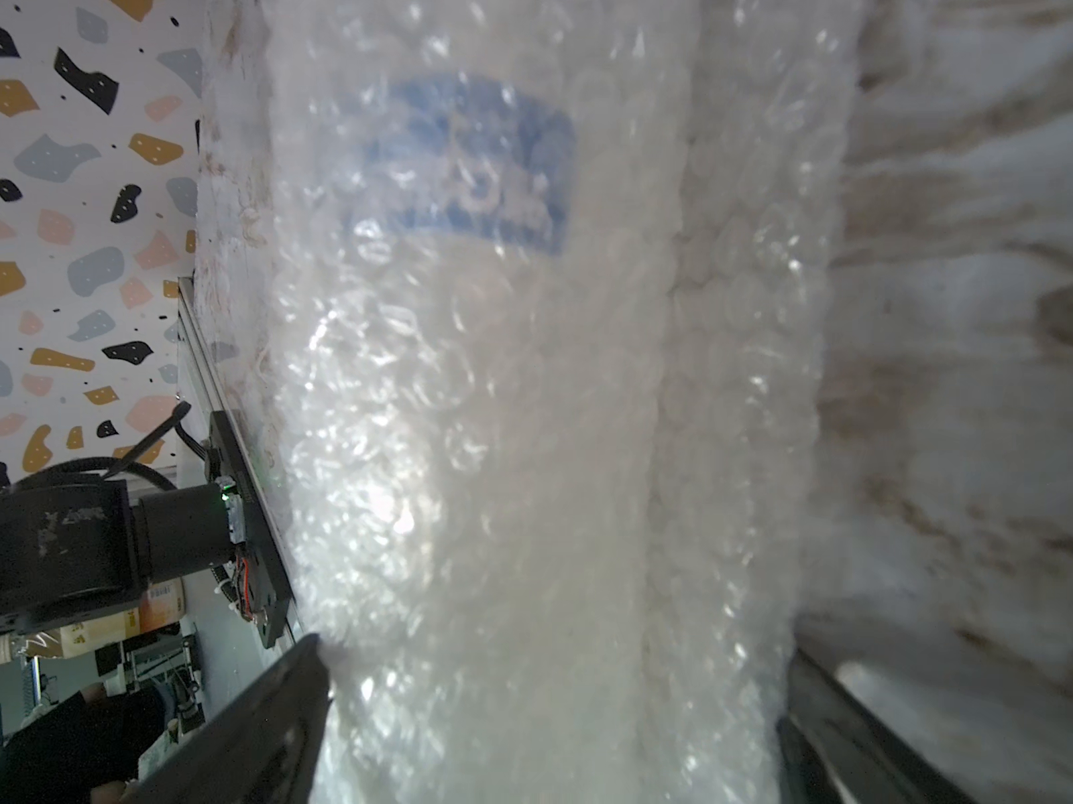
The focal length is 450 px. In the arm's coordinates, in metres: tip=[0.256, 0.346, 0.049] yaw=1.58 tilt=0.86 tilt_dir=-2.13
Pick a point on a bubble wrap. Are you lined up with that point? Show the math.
Bubble wrap: pixel (773, 90)
Spot straight below the gripper: (633, 600)
Error right in the image ≈ 0.033 m
Error up in the image ≈ 0.107 m
Image right, in the arm's axes = (cos(yaw), sin(yaw)) = (cos(1.58), sin(1.58)) = (-0.009, 1.000)
Image up, in the arm's axes = (-sin(yaw), cos(yaw)) = (-1.000, -0.009)
Move = error right × image right + error up × image up = 0.033 × (-0.009, 1.000) + 0.107 × (-1.000, -0.009) = (-0.107, 0.032) m
Goal = tip + move = (0.256, 0.346) + (-0.107, 0.032) = (0.149, 0.378) m
Length of the move = √((-0.107)² + 0.032²) = 0.112 m
Lined up (within 0.02 m)? 0.112 ≥ 0.02, so no
